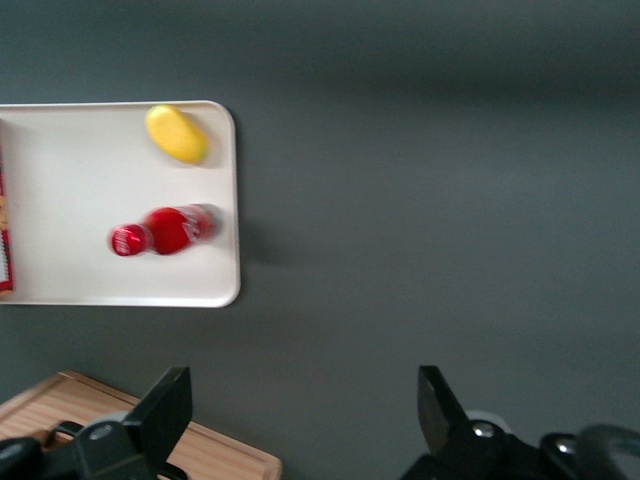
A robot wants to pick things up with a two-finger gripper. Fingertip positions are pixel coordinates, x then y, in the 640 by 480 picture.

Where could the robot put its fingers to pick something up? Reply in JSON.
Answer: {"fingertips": [[166, 157], [201, 117]]}

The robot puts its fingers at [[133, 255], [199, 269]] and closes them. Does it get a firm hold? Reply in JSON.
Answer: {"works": false, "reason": "finger_hits_object"}

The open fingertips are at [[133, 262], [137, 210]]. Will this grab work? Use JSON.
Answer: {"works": true}

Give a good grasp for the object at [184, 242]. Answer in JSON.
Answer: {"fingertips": [[145, 209], [161, 261]]}

